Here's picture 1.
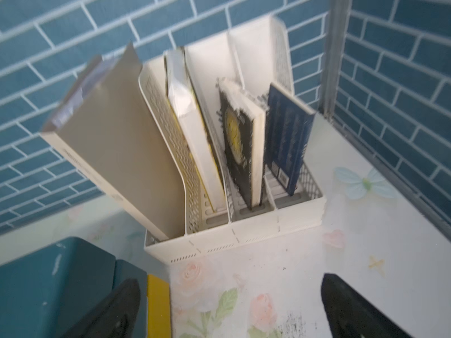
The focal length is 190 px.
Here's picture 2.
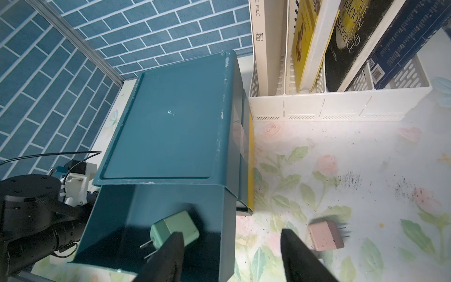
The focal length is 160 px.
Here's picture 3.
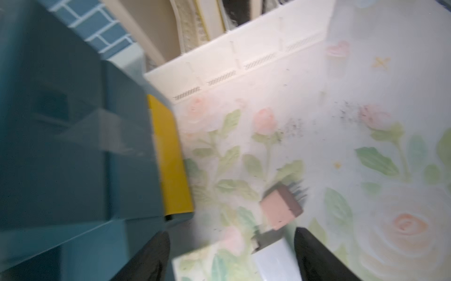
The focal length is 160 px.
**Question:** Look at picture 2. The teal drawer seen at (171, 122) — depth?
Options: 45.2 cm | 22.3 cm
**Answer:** 22.3 cm

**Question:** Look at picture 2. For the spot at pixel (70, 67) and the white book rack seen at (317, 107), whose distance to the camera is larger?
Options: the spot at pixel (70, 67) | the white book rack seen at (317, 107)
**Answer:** the spot at pixel (70, 67)

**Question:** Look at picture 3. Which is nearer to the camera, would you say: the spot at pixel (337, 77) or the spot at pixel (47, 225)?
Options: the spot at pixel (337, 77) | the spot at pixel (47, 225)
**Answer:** the spot at pixel (47, 225)

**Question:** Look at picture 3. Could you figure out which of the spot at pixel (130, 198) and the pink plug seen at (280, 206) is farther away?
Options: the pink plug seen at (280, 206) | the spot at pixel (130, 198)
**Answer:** the pink plug seen at (280, 206)

